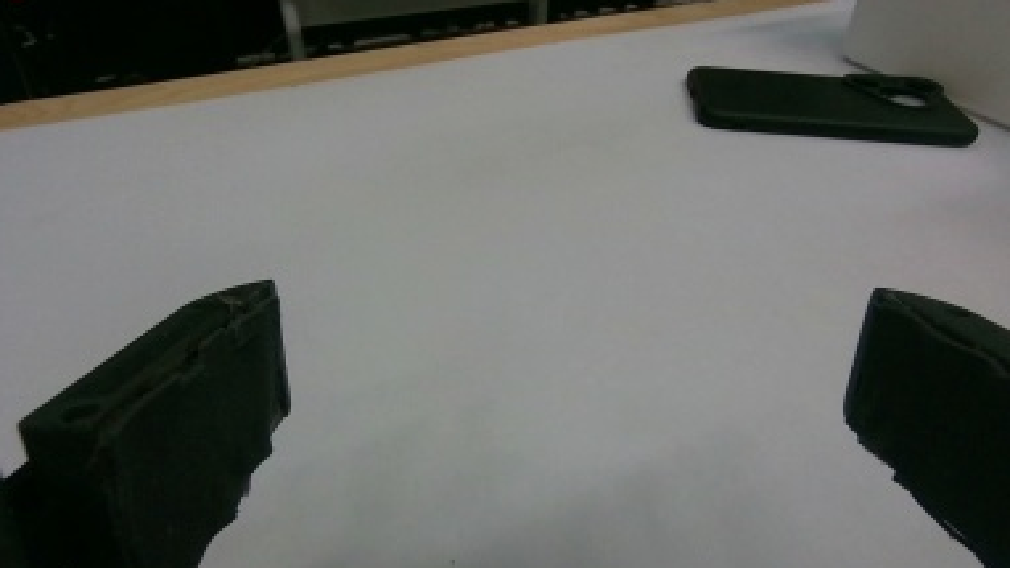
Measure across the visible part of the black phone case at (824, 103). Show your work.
Actual size ≈ 16.4 cm
Edges: (692, 94), (964, 114)
Apparent size = √((964 − 692)² + (114 − 94)²) = 273 px
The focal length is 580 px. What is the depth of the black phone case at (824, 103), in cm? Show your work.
Distance from the camera = focal length × actual size ÷ apparent size = 580 × 16.4 ÷ 273 = 34.8 cm
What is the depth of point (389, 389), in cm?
19.3
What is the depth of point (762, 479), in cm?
17.3
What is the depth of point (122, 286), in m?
0.23
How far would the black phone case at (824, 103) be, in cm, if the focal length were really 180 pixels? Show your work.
Distance from the camera = focal length × actual size ÷ apparent size = 180 × 16.4 ÷ 273 = 10.8 cm
